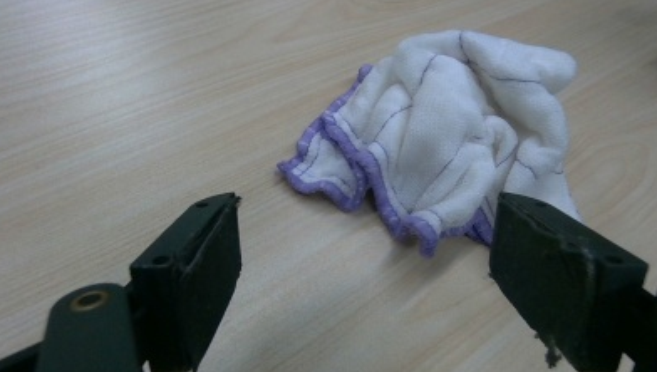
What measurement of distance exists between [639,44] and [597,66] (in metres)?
0.057

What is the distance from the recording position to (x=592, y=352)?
6.4cm

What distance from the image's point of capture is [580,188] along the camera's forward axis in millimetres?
181

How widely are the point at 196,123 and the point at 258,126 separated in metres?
0.031

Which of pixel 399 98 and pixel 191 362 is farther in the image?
pixel 399 98

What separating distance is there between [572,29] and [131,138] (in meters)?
0.311

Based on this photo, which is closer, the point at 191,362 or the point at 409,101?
the point at 191,362

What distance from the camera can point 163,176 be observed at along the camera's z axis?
16.3 cm

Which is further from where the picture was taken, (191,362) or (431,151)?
(431,151)

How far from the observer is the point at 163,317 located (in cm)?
6.6

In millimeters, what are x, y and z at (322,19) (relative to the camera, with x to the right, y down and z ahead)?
(-4, -113, 247)

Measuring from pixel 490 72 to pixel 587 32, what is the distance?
7.75 inches

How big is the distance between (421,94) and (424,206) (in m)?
0.045

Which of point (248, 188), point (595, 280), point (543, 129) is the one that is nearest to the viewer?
point (595, 280)

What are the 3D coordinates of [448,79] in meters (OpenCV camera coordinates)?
(0.048, -0.043, 0.145)

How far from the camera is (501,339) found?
13.5 centimetres

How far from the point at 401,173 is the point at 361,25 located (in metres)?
0.144

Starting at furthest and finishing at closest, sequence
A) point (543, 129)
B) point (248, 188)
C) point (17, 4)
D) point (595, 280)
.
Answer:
point (17, 4)
point (248, 188)
point (543, 129)
point (595, 280)

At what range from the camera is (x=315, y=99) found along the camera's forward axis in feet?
0.661

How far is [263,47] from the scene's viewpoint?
0.734ft

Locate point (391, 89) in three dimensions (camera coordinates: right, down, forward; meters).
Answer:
(0.028, -0.043, 0.160)

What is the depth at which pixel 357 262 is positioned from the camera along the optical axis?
0.148 meters

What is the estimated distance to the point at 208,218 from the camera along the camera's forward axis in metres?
0.082
